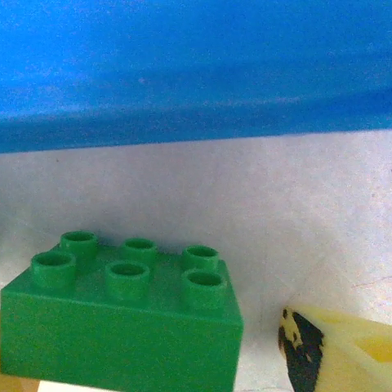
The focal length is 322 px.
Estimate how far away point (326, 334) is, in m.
0.069
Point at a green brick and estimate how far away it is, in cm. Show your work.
Position in the image: (123, 314)
Opposite edges: (1, 298), (242, 329)
Span in pixels = √((242 - 1)² + (329 - 298)²) = 243 px
Physical span ≈ 4.7 cm
Depth = focal length × physical span / span in pixels = 322 × 4.7 / 243 = 6.2 cm
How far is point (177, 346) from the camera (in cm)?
6.1
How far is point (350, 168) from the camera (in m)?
0.082
